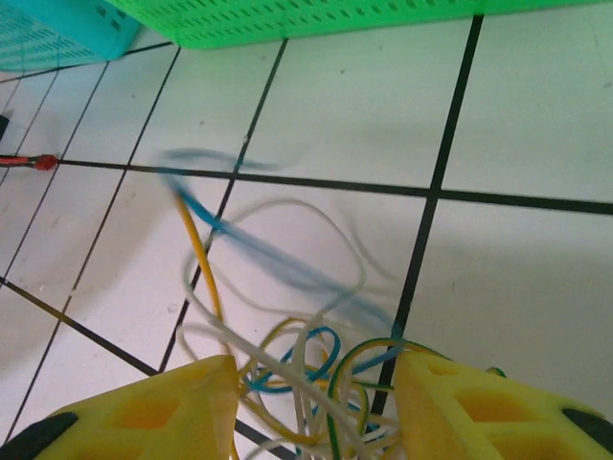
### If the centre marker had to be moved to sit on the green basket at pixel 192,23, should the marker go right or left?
left

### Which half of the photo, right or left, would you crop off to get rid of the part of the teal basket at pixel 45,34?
left

